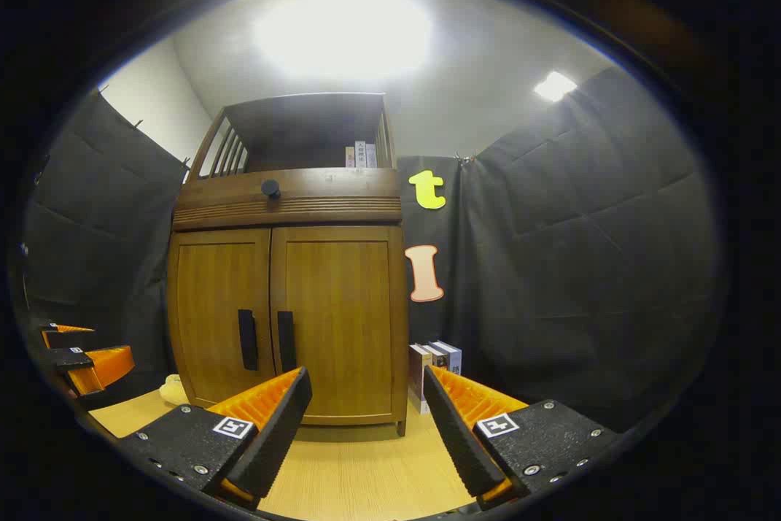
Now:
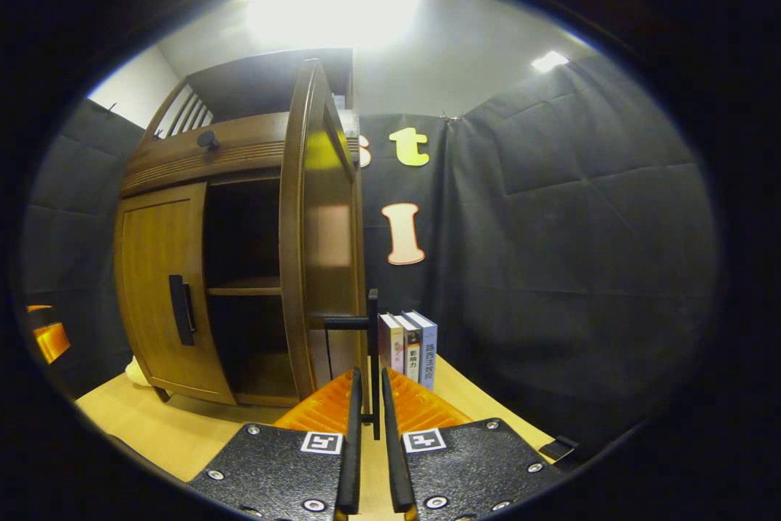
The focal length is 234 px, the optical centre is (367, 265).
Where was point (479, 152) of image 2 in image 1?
[491, 194]
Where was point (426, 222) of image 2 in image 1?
[444, 262]
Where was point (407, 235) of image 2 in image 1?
[427, 274]
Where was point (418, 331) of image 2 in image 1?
[446, 356]
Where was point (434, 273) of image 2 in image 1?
[452, 309]
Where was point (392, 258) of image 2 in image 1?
[414, 296]
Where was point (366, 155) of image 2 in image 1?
hidden
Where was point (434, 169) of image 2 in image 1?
[451, 211]
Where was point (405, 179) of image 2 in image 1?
[424, 222]
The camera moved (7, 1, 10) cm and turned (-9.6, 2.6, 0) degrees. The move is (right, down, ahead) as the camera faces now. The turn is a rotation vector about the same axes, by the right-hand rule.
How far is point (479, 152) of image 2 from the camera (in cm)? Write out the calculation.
Match in image 1: (491, 194)
Lens distortion: too large to triangulate
Estimated depth ~ 85.4 cm
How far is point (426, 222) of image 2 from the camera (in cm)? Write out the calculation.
Match in image 1: (444, 262)
Lens distortion: small
Corrected for the turn = (444, 262) rotated by (9.6, -2.6, 0) degrees = (434, 223)
Shift in x = 434 - 426 = 8 px, too small to triangulate
Estimated depth ~ 110.5 cm
